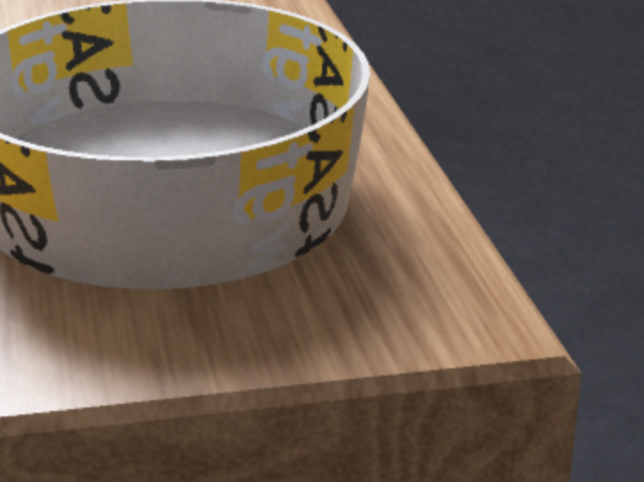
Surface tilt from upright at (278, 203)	7 deg
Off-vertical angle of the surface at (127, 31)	6 deg
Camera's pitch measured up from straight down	61 deg
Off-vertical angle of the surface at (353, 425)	0 deg
